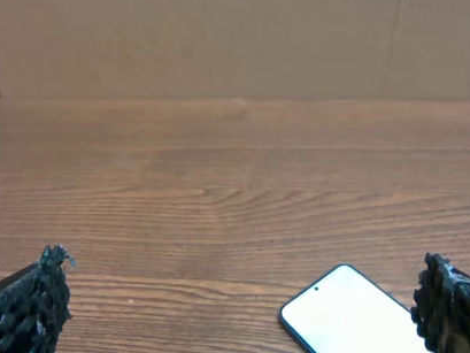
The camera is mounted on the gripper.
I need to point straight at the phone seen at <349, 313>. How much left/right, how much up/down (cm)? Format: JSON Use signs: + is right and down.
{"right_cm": 7.4, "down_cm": 15.0}

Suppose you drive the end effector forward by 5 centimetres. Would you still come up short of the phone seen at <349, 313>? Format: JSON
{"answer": true}

